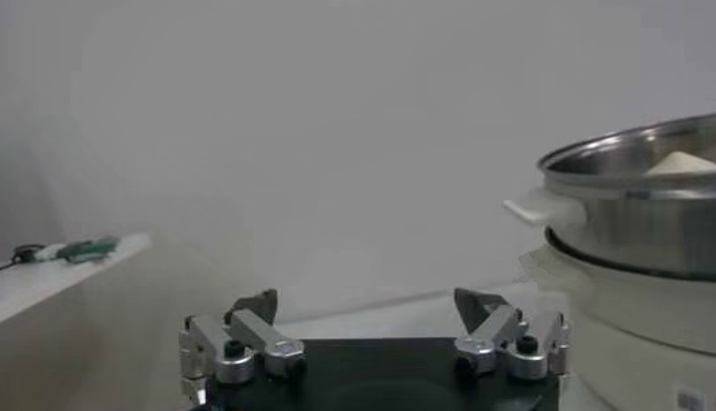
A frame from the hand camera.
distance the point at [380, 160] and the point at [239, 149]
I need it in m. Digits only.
0.228
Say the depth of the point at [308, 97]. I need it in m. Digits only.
0.682
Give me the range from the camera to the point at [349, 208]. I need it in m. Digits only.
0.712
